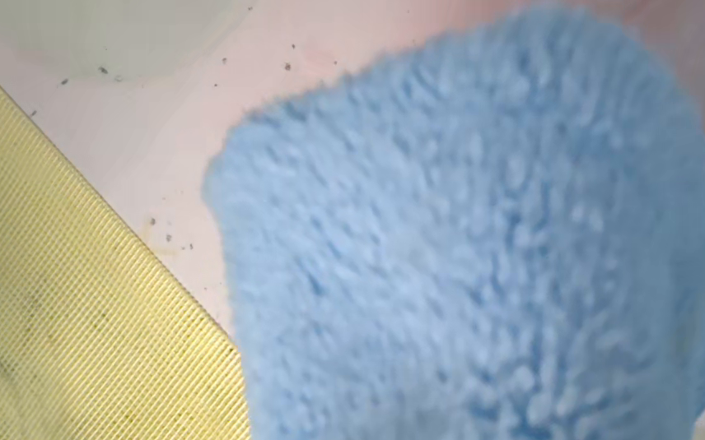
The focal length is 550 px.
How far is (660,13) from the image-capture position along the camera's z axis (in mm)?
217

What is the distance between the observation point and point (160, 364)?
0.989ft

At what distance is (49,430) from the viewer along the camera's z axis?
326 mm

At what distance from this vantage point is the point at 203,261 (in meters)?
0.30

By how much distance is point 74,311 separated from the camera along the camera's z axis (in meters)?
0.32

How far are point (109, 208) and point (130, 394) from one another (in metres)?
0.09

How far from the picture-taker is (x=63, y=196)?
33.2 centimetres

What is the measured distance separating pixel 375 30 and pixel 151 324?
17.0 cm

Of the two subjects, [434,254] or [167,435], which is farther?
[167,435]

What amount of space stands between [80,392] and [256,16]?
193 mm

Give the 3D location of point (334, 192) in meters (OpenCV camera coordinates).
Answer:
(-0.001, -0.002, 0.062)

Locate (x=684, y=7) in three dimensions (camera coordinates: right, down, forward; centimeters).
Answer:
(13.5, -8.3, 21.3)

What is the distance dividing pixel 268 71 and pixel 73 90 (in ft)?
0.34

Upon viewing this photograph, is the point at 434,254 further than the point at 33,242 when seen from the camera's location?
No

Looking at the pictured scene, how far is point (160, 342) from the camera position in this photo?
0.992 ft

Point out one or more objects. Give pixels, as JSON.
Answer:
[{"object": "fluffy blue cloth", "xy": [471, 368]}]

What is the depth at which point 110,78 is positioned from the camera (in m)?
0.33
